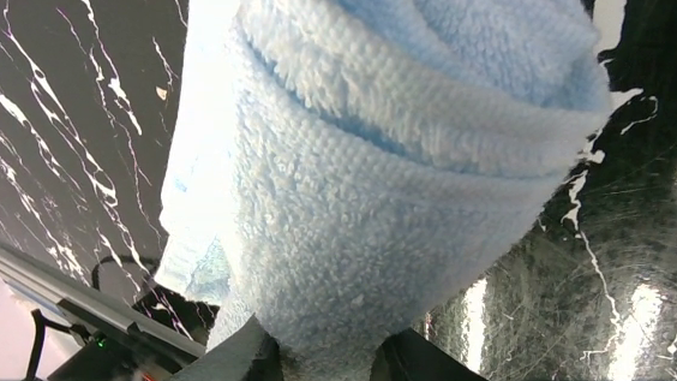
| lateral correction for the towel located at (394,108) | 0.01 m right |
